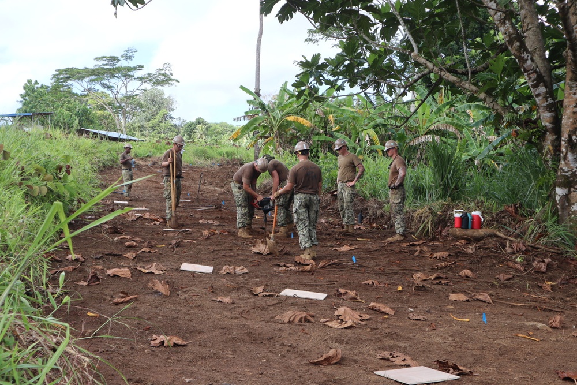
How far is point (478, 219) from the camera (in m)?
8.57
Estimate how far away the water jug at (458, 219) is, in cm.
879.7
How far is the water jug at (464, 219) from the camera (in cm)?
878.9
